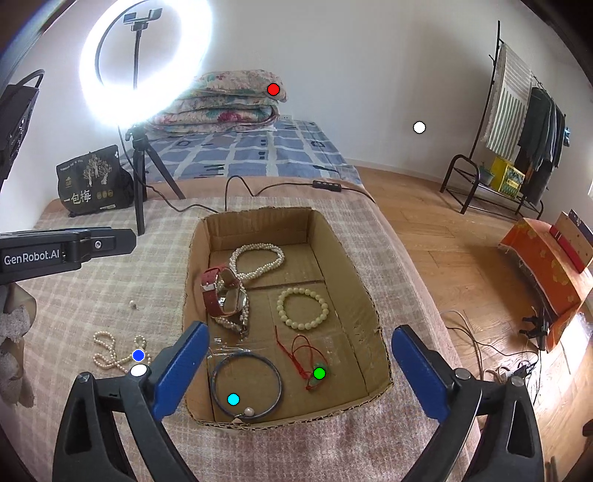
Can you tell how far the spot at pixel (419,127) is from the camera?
Roughly 54.3 in.

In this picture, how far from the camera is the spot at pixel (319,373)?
Roughly 8.0 in.

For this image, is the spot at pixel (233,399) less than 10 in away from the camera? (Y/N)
Y.

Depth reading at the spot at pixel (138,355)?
Roughly 7.6 in.

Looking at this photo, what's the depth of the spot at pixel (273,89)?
Roughly 31.4 in.

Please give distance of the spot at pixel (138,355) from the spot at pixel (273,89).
Roughly 41.1 in.

